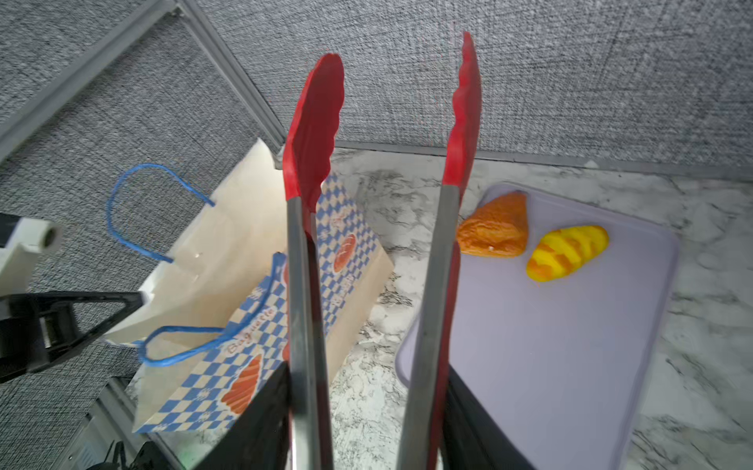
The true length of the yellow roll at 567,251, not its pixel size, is 4.6 inches.
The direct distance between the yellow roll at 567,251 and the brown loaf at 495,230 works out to 3.9 inches.
